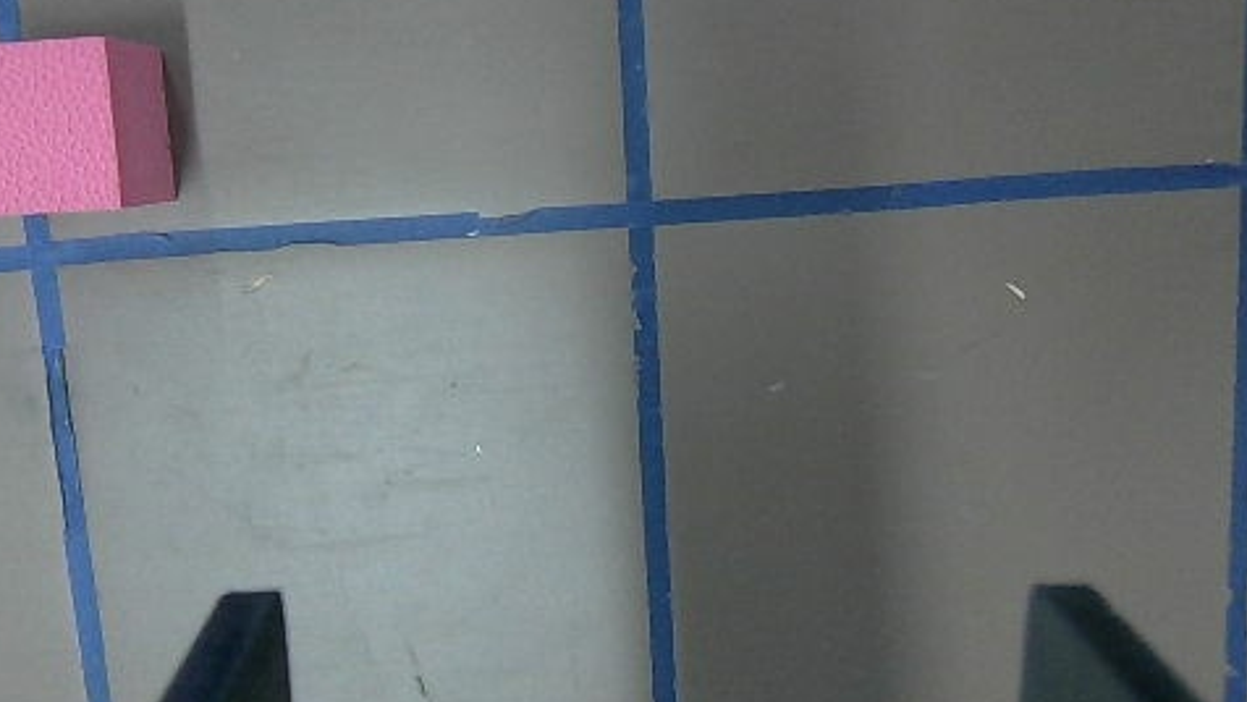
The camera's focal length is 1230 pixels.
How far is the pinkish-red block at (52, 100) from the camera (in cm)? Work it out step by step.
True size ≈ 5.8 cm
Edge pixels: (48, 39), (60, 209)
Size in pixels = sqrt((60 - 48)^2 + (209 - 39)^2) = 170 px
Depth = focal length * true size / size in pixels = 1230 * 5.8 / 170 = 42.0 cm
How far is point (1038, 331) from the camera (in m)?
0.489
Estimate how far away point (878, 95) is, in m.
0.474
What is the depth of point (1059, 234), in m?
0.482
